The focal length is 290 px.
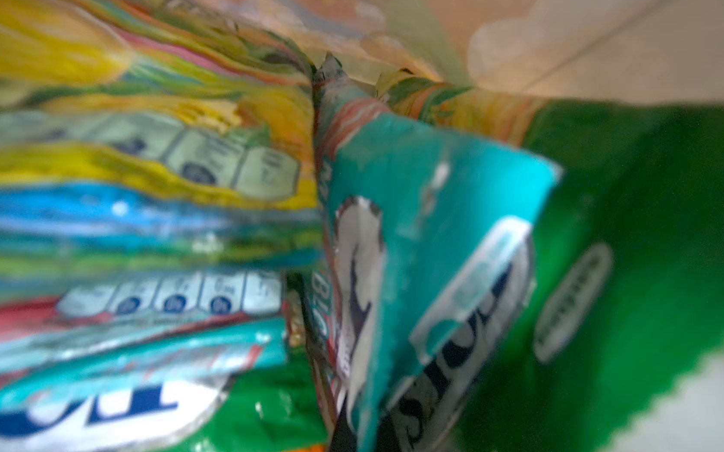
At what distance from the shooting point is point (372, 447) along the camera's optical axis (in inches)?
2.57

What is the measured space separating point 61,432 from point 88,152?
0.189ft

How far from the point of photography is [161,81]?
2.76 inches

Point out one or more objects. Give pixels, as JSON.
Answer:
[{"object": "teal packet", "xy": [427, 213]}]

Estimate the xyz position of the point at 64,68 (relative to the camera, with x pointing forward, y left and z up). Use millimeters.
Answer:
(63, 64, 31)

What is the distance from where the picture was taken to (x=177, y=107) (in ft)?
0.218

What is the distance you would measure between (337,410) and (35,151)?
0.089 metres

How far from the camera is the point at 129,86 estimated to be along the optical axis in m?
0.066

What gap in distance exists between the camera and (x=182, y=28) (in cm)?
8.2

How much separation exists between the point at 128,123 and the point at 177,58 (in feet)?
0.083

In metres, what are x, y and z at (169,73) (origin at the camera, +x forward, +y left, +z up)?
(0.072, 0.047, 0.035)

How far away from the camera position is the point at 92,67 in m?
0.066

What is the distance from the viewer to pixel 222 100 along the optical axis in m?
0.073

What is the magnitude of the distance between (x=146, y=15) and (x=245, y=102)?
36 mm

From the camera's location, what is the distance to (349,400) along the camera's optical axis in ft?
0.248
